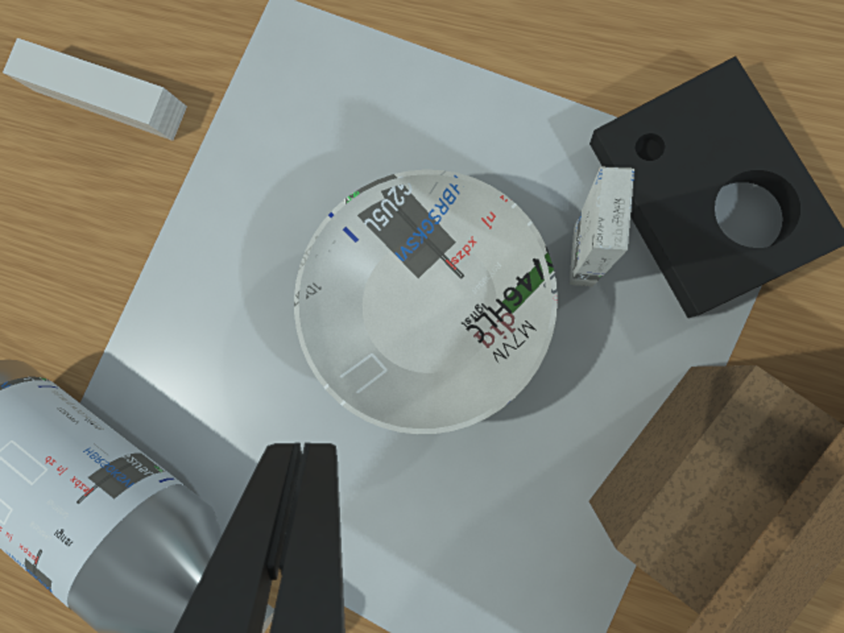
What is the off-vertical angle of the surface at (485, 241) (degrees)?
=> 51
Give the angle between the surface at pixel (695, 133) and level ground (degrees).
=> 0
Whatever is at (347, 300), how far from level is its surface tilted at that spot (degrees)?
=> 39
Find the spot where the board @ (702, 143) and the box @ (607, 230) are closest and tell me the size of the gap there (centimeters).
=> 1.6
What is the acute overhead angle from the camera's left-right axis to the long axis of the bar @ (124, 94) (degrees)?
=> 22
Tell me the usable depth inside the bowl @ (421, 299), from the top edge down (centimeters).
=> 2.2
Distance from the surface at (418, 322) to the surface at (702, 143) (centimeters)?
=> 14.7
